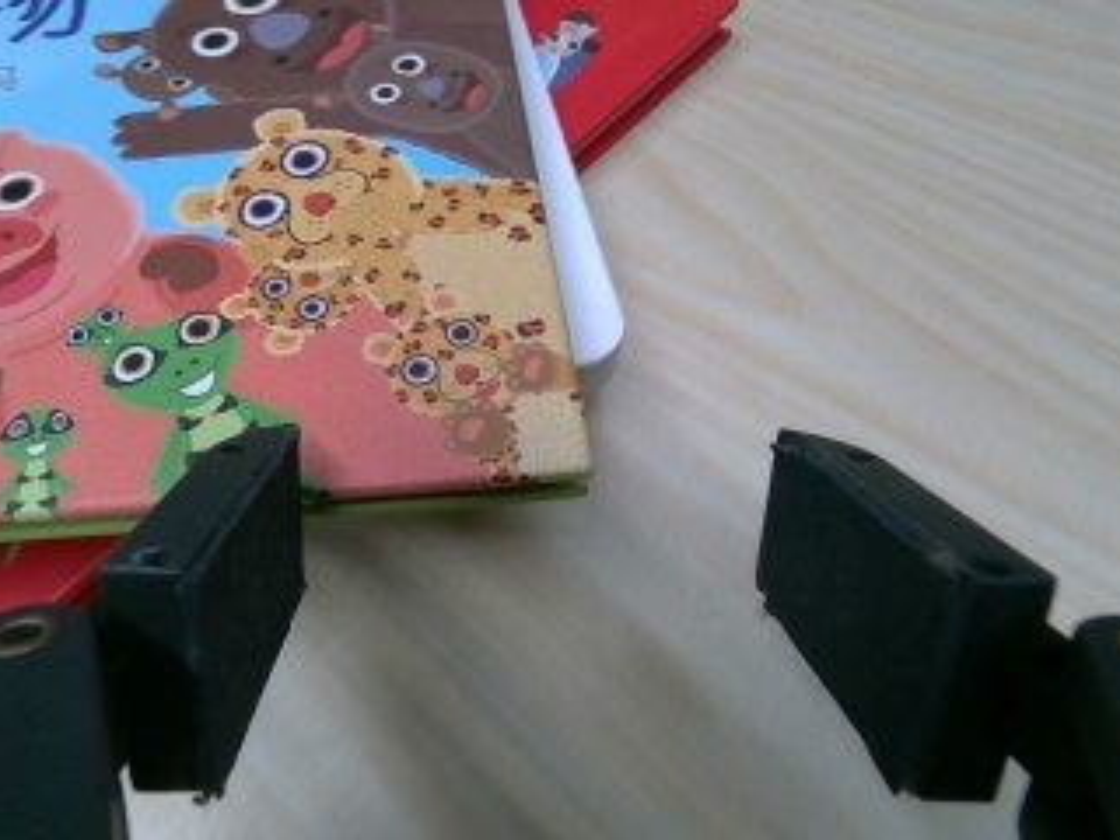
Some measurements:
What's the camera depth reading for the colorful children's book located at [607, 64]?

17.9 centimeters.

